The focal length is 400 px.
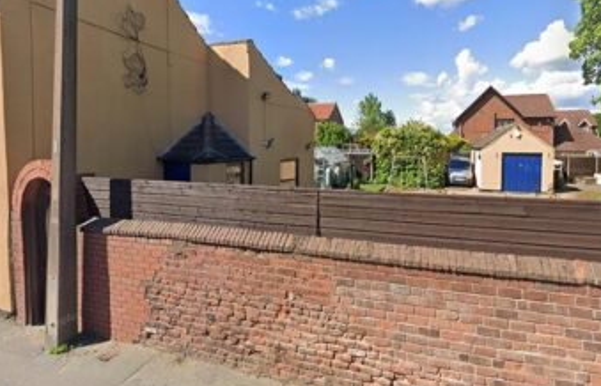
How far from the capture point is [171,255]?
510 cm

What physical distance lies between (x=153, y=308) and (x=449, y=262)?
373 cm

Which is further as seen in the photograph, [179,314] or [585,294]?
[179,314]

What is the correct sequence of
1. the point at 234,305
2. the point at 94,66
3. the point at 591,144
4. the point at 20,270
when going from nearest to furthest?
the point at 234,305
the point at 20,270
the point at 94,66
the point at 591,144

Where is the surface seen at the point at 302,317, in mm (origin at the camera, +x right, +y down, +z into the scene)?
(2, 1343, 4604)

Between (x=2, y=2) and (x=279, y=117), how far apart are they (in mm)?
8030

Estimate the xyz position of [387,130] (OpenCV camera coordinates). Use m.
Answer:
(5.31, -4.06, 24.86)

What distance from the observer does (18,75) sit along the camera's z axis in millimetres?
5871

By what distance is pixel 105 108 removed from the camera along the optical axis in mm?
7513

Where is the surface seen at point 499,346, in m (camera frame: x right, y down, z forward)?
(1.82, 1.38, 3.95)

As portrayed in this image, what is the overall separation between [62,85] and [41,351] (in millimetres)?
3553

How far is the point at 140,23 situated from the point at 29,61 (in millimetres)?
2798

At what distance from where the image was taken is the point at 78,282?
573cm

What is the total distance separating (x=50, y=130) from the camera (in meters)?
6.49

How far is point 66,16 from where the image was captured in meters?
4.99

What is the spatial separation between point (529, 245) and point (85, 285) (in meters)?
5.53

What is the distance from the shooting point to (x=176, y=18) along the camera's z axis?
927 cm

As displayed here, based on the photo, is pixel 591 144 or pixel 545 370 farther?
pixel 591 144

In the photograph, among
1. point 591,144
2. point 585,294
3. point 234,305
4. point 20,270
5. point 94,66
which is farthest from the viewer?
point 591,144

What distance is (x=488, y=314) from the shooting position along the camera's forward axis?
3.92 metres

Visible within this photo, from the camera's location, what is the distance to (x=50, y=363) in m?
5.21

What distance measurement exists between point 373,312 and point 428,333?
550mm

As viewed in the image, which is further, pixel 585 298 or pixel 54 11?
pixel 54 11
